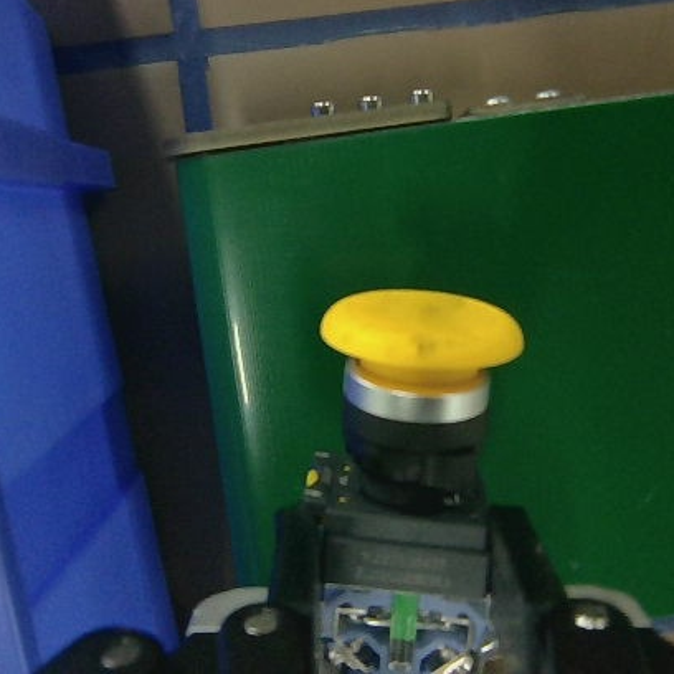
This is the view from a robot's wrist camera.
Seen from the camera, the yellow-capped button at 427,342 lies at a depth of 0.152 m.
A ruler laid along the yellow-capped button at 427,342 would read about 0.043 m.
